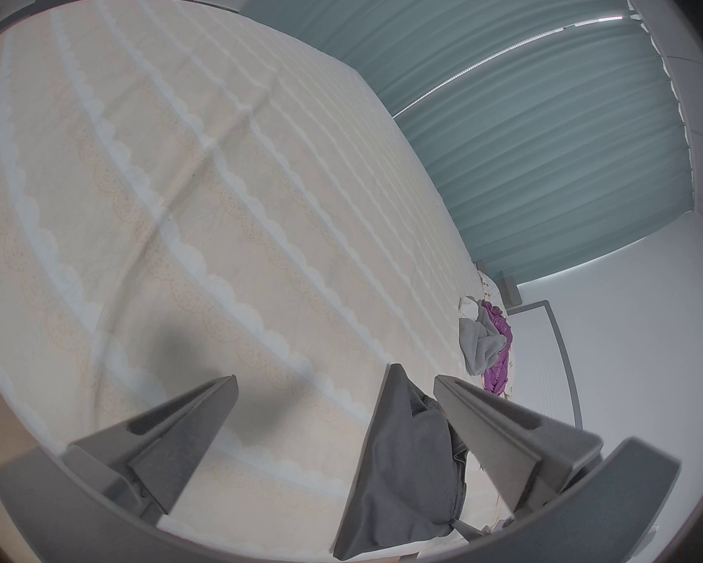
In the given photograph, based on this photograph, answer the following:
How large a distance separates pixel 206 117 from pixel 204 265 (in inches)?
6.12

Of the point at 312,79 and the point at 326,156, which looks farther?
the point at 312,79

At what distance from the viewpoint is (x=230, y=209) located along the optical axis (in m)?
0.154

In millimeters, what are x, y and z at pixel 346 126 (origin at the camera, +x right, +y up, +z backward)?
(-7, 335, -403)

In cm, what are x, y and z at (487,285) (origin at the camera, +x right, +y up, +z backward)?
(93.2, -3.2, -134.3)

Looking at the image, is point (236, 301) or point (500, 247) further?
point (500, 247)

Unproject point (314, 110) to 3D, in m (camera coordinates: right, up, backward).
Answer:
(-0.062, 0.306, -0.318)

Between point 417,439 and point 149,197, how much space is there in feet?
1.201

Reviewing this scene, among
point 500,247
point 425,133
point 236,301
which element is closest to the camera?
point 236,301

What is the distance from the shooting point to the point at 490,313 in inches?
26.20

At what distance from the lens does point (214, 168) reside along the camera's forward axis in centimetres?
14.9

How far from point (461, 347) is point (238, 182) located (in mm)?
604

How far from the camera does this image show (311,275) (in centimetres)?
20.4

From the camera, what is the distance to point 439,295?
1.652ft

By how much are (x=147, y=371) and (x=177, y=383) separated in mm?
19

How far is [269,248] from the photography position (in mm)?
175

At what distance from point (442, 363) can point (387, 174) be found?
0.448 metres

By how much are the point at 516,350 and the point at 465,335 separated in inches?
44.44

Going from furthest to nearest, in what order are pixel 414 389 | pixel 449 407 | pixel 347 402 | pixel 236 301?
pixel 414 389 > pixel 347 402 > pixel 236 301 > pixel 449 407

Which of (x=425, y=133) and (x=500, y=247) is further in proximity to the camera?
(x=500, y=247)

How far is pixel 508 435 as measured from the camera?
0.046m

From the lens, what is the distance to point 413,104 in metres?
1.128

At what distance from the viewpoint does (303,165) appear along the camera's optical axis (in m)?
0.245
